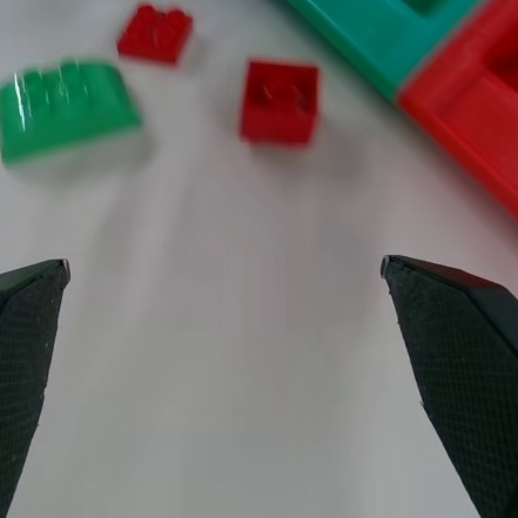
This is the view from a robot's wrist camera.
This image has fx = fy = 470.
(1) In the camera view, does sliding the small red block at <156, 35> away from the green block at <75, 101> mean moving it left or right?
Solution: right
(2) Imagine wiping the image blank with a sideways stroke beginning at the right border. Does the green block at <75, 101> vanish ahead of the centre point?
Solution: no
